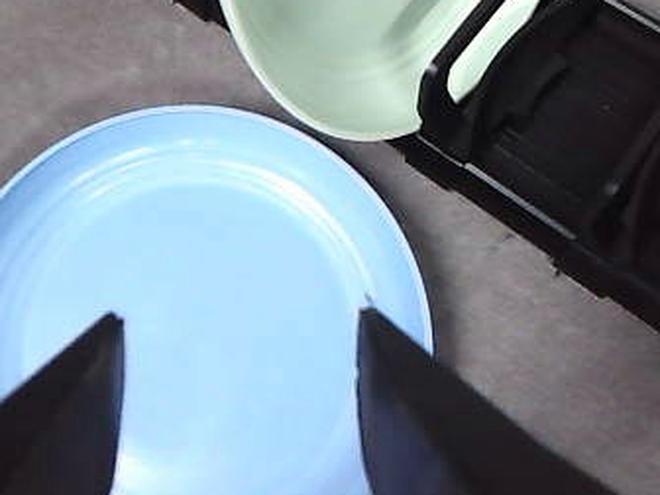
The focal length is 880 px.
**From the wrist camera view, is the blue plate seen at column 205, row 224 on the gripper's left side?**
Yes

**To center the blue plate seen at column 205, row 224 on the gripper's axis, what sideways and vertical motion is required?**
Left by 14 millimetres and down by 108 millimetres

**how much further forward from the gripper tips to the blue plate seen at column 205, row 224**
Approximately 242 millimetres

